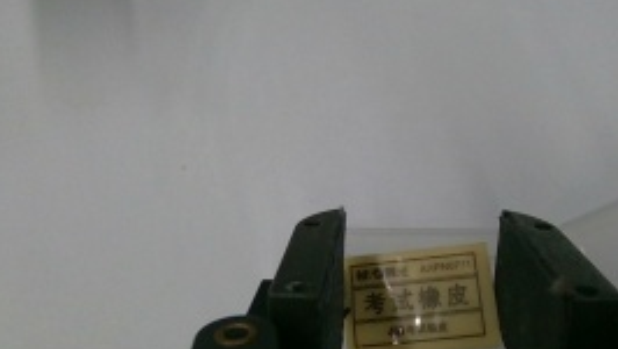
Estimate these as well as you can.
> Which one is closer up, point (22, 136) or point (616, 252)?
Point (616, 252) is nearer the lens.
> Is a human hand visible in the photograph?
No, none is visible.
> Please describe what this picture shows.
The picture shows two dark gripper jaws on either side of a pale yellow eraser printed with Chinese characters, against a plain whitish background.
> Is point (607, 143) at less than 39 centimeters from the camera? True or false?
True.
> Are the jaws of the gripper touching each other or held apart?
Held apart.
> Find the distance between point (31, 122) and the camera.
The depth is 20.2 centimeters.
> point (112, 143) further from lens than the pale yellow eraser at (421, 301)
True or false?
True.
